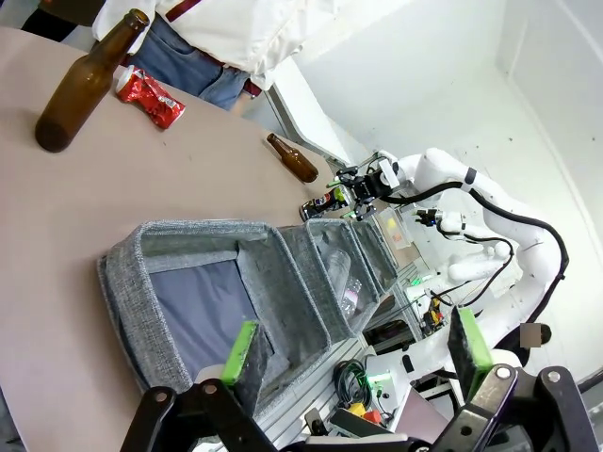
closer to camera: the point at column 573, row 90 or the point at column 535, row 88? Answer in a sentence.
The closer one is the point at column 573, row 90.
How far does the point at column 556, row 51 lie from the point of view of this shot (cm)? Tell me briefly.
198.4cm.
Camera-to-point at column 163, row 187 range (cm)? Tell me briefly.
Estimated at 48.1cm.
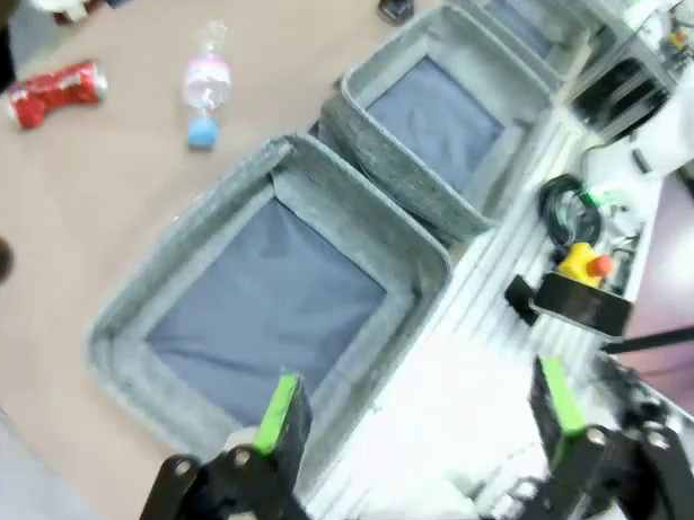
closer to camera: the point at column 237, row 81 or the point at column 73, row 372? Answer in a sentence.
The closer one is the point at column 73, row 372.
How far does the point at column 509, row 405 lie from the point of view of this shot (cm)? Tell me briefly.
60.9cm.
Camera-to-point at column 100, row 112 range (cm)? Tell me briefly.
Estimated at 40.4cm.
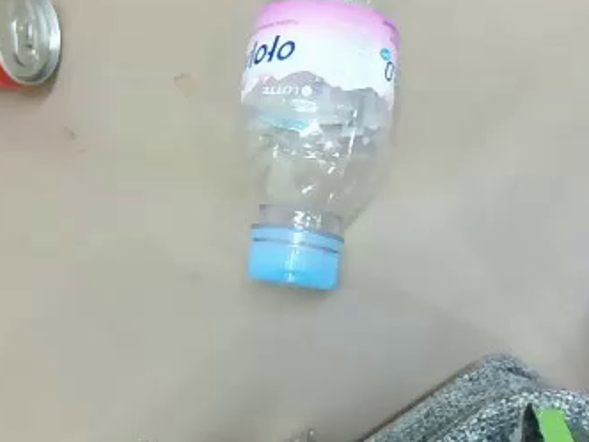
How far does the point at column 557, row 373 lie from the point of view of this shot (cm)? Tell me briefly.
22.8cm.
Camera-to-point at column 43, row 16 range (cm)? Tell me briefly.
Estimated at 28.0cm.
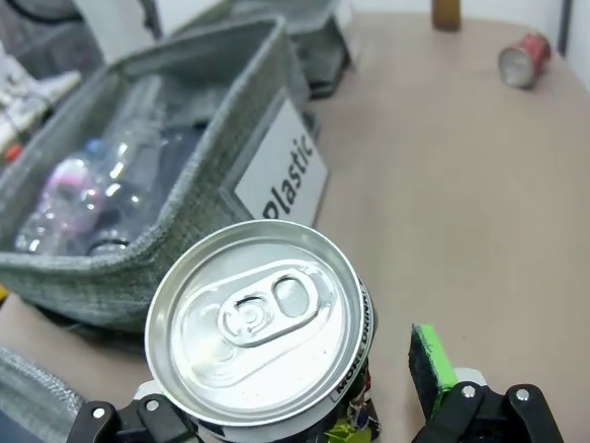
How far does the point at column 212, row 320 lie from the point of view of this shot (cm)? Tell me briefly.
8.9cm.
Camera-to-point at column 534, row 187 range (cm)? Tell me briefly.
Estimated at 26.8cm.
